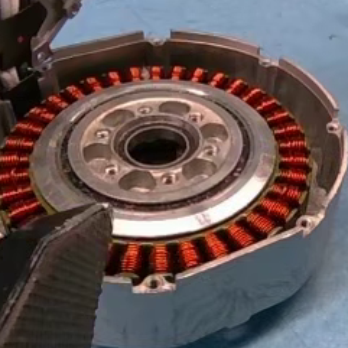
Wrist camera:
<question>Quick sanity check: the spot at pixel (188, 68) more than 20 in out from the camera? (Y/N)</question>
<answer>N</answer>
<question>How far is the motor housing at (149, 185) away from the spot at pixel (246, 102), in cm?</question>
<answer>approximately 3.7 cm</answer>
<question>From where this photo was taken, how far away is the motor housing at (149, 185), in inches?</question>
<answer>approximately 5.3 in</answer>
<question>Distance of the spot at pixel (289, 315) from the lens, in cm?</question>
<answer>approximately 13.4 cm</answer>
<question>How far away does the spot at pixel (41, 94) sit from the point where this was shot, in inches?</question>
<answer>approximately 6.2 in</answer>
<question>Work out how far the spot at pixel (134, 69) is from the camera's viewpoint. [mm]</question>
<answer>approximately 165 mm</answer>
